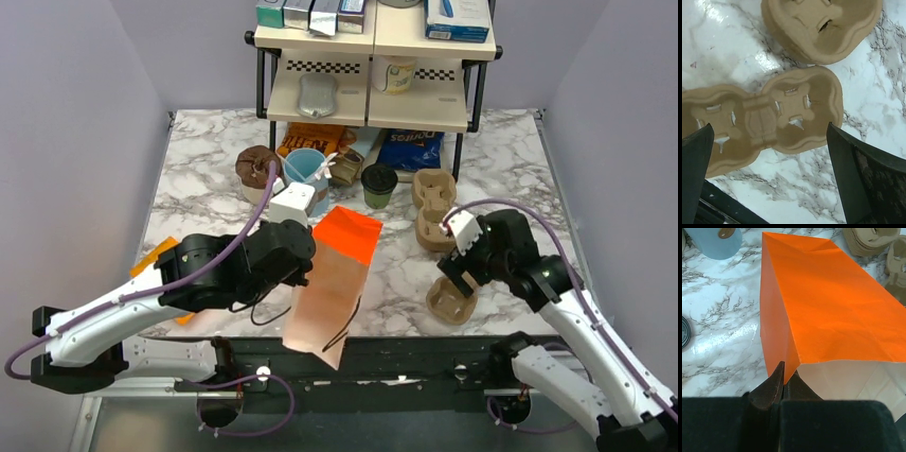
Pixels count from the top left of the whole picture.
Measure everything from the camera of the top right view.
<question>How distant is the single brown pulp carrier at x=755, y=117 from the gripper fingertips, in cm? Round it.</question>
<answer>9 centimeters.</answer>
